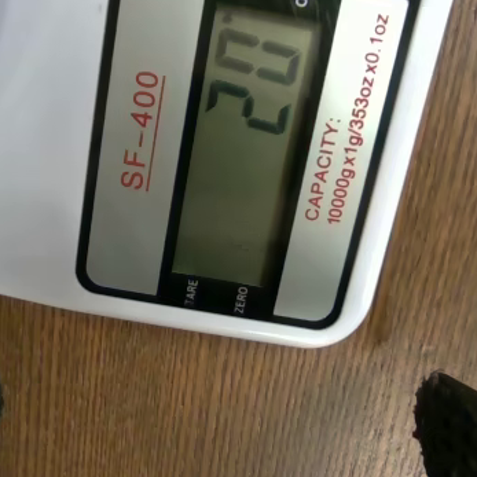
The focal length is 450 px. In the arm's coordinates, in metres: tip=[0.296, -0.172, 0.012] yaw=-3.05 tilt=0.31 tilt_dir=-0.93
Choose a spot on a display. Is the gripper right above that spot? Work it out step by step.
Display: pixel (263, 43)
Going straight down, the gripper lands at: (226, 350)
Gap right in the picture ≈ 0.009 m
Gap up in the picture ≈ 0.072 m
Picture right, in the arm's axes = (cos(yaw), sin(yaw)) = (cos(-3.05), sin(-3.05)) = (-0.996, -0.091)
Picture up, in the arm's axes = (-sin(yaw), cos(yaw)) = (0.091, -0.996)
Move = gap right · picture right + gap up · picture up = 0.009 · (-0.996, -0.091) + 0.072 · (0.091, -0.996) = (-0.002, -0.073) m
New position = tip + move = (0.296, -0.172) + (-0.002, -0.073) = (0.294, -0.245) m
Distance to move = √((-0.002)² + (-0.073)²) = 0.073 m
Lined up (within 0.02 m)? 0.073 ≥ 0.02, so no
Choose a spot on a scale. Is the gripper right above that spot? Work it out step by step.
Scale: pixel (120, 153)
Going straight down, the gripper lands at: (226, 350)
Gap right in the picture ≈ -0.018 m
Gap up in the picture ≈ 0.051 m
Picture right, in the arm's axes = (cos(yaw), sin(yaw)) = (cos(-3.05), sin(-3.05)) = (-0.996, -0.091)
Picture up, in the arm's axes = (-sin(yaw), cos(yaw)) = (0.091, -0.996)
Move = gap right · picture right + gap up · picture up = -0.018 · (-0.996, -0.091) + 0.051 · (0.091, -0.996) = (0.023, -0.049) m
New position = tip + move = (0.296, -0.172) + (0.023, -0.049) = (0.319, -0.221) m
Distance to move = √(0.023² + (-0.049)²) = 0.054 m
Lined up (within 0.02 m)? 0.054 ≥ 0.02, so no
